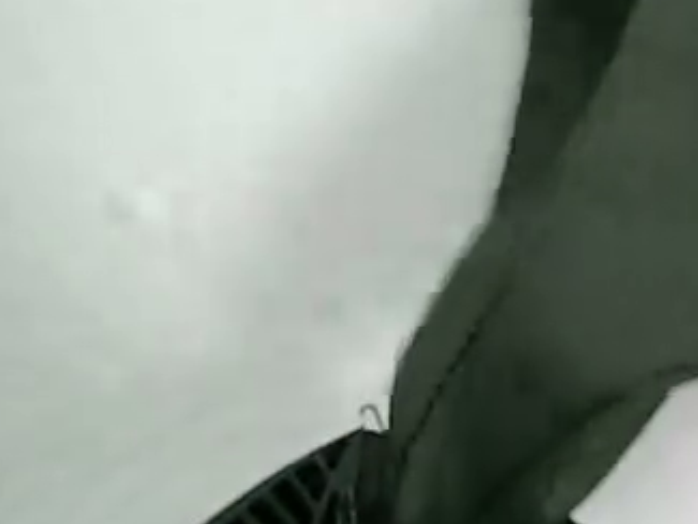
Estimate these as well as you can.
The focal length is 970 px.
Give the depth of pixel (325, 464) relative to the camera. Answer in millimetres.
123 mm
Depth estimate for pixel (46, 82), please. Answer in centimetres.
16.1 cm
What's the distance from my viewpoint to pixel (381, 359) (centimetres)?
15.3 cm
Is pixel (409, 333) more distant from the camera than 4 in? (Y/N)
Y
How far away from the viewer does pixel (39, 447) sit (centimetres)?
17.3 cm
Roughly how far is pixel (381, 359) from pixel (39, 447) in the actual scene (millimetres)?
64 mm
